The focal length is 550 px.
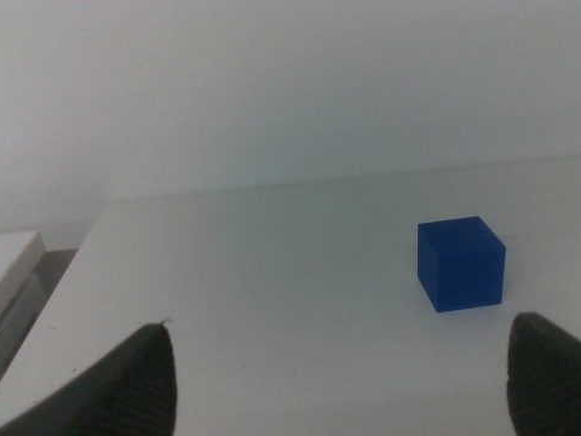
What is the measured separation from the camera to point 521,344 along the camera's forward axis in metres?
0.107

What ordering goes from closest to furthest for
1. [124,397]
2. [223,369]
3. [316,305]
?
1. [124,397]
2. [223,369]
3. [316,305]

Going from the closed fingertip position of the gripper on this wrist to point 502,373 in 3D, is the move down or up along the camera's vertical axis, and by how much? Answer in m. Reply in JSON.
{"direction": "down", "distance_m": 0.071}

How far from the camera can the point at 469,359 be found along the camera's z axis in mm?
361

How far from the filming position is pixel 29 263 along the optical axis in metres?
0.569

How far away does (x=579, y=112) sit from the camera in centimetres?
60.5

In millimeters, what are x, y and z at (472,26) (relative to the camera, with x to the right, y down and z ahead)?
(190, -200, 562)

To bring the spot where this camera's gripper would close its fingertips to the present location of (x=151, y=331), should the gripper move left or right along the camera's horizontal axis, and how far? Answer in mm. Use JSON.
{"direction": "left", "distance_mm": 40}

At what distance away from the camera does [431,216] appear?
53.6 centimetres

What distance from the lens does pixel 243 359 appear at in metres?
0.388

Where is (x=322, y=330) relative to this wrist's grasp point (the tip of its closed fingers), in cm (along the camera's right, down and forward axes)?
(1.2, 5.4, 28.6)

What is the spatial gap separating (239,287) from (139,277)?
0.313 ft

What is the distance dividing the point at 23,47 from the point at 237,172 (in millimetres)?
245

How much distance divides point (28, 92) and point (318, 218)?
32.7 cm

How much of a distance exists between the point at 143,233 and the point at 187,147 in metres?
0.110

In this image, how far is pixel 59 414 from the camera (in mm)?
83

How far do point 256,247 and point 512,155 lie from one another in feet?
1.076

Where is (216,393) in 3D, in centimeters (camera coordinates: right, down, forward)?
(-4.8, 11.5, 36.4)

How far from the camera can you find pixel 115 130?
1.998ft

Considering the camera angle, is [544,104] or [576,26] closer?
[576,26]

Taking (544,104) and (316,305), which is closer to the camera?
(316,305)

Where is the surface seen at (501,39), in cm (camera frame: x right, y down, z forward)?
(22.3, -18.9, 56.8)

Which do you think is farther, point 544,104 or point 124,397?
point 544,104

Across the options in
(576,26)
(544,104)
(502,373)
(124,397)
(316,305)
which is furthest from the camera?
(544,104)

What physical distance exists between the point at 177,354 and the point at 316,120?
31.1 centimetres

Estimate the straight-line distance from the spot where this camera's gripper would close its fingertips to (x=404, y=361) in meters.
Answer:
0.265

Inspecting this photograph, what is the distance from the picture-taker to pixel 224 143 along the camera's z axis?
0.616m
